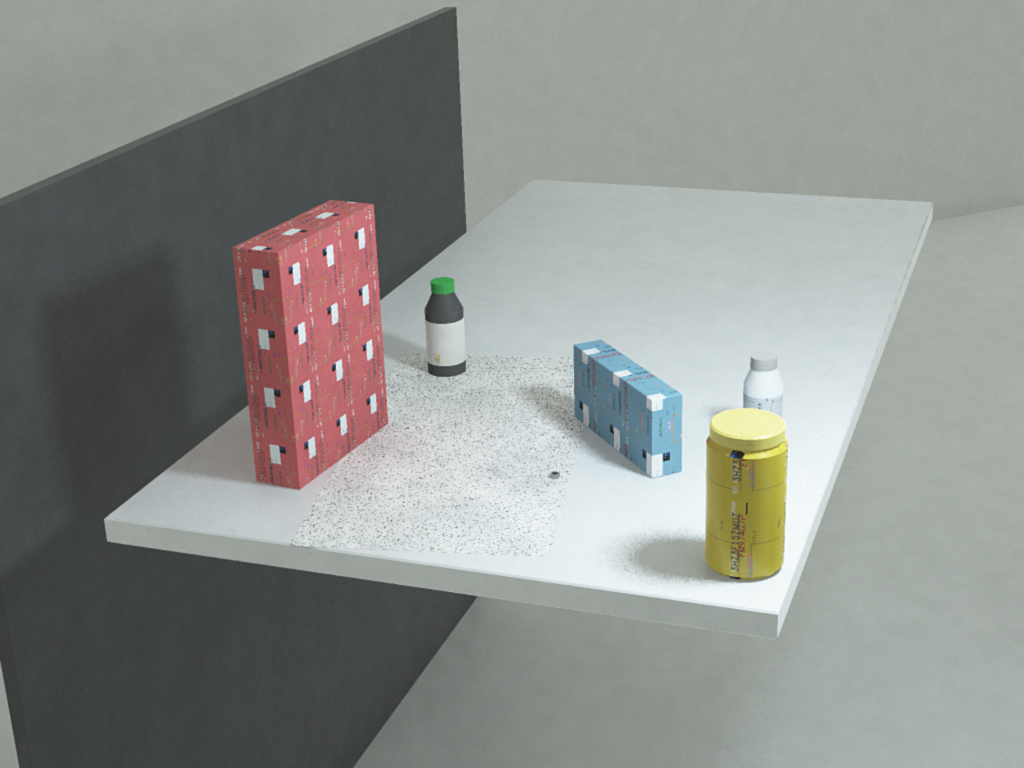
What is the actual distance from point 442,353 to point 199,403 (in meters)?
0.355

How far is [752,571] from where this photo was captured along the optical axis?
59.10 inches

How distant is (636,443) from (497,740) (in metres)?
1.207

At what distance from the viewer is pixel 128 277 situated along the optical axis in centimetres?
193.3

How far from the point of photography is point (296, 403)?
66.76 inches

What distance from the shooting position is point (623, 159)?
5040 mm

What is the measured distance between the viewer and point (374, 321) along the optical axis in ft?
5.981

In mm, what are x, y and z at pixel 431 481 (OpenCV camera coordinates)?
(-88, 106, 1736)

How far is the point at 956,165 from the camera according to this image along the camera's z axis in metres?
5.606

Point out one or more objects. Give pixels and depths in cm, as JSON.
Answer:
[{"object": "jar", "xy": [746, 493], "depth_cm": 147.1}, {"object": "box", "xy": [311, 340], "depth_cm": 170.6}]

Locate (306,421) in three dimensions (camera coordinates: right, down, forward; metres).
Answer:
(-0.222, 0.040, 1.719)

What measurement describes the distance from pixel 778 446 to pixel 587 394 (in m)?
0.405

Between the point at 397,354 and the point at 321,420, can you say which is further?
the point at 397,354

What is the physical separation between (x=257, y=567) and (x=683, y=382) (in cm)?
73.4

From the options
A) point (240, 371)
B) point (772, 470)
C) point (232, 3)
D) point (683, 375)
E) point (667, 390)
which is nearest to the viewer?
point (772, 470)

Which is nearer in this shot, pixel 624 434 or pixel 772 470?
pixel 772 470

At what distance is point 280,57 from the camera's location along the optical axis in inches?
176.11

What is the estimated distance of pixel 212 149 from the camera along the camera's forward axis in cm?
209.3
